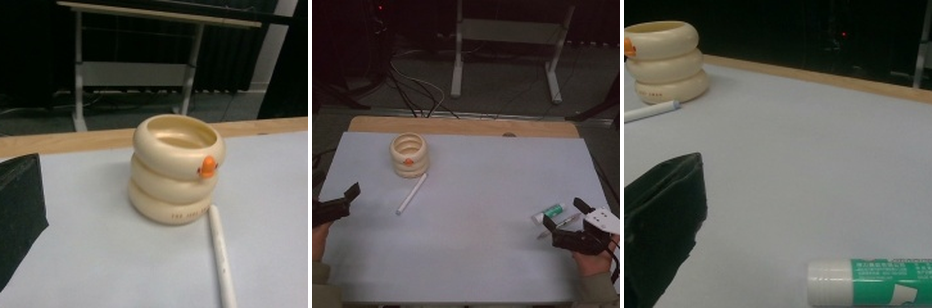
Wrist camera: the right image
Operator: Depth-wise, which is further back, the holder @ (663, 62) or the glue stick @ (894, 283)?
[A] the glue stick
[B] the holder
Robot: B
Operator: What's the grasp width for the holder @ (663, 62)?
[A] 5.7 centimeters
[B] 9.8 centimeters
[C] 16.9 centimeters
Robot: B
Operator: how far apart the glue stick @ (894, 283) and the holder @ (663, 62)
[A] 18.3 centimeters
[B] 37.7 centimeters
[C] 8.9 centimeters
Robot: B
